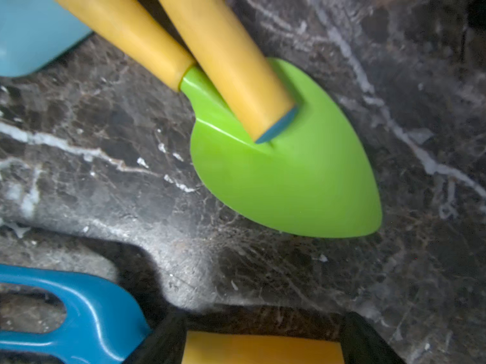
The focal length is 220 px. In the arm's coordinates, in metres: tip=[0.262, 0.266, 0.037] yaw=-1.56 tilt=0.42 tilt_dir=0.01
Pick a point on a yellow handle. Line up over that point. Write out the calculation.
Yellow handle: pixel (119, 19)
Spot straight below the gripper: (261, 291)
Error right in the picture ≈ -0.061 m
Error up in the picture ≈ 0.119 m
Picture right, in the arm's axes = (cos(yaw), sin(yaw)) = (cos(-1.56), sin(-1.56)) = (0.011, -1.000)
Picture up, in the arm's axes = (-sin(yaw), cos(yaw)) = (1.000, 0.011)
Move = error right * picture right + error up * picture up = -0.061 * (0.011, -1.000) + 0.119 * (1.000, 0.011) = (0.118, 0.062) m
Goal = tip + move = (0.262, 0.266) + (0.118, 0.062) = (0.380, 0.328) m
Distance to move = sqrt(0.118^2 + 0.062^2) = 0.133 m
Lined up before the move (within 0.02 m)? 0.133 >= 0.02, so no
